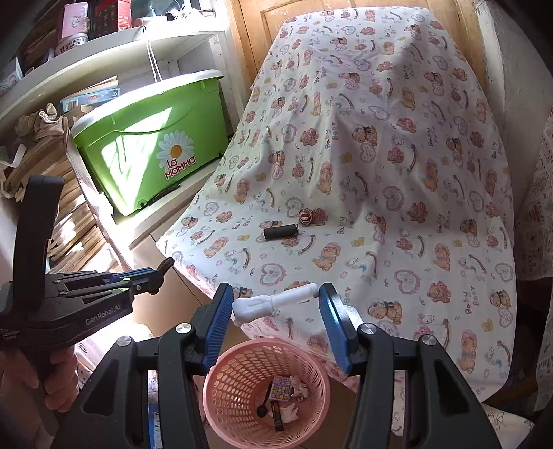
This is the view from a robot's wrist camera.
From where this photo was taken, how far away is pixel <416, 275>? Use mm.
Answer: I'd estimate 205 mm.
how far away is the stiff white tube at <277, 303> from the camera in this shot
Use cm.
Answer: Close to 11.5 cm.
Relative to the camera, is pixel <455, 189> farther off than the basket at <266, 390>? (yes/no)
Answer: no
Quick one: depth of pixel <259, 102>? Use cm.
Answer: Estimated at 42.3 cm.
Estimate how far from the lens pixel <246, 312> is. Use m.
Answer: 0.107 m, roughly.
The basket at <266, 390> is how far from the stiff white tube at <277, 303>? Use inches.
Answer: I'd say 20.9 in.
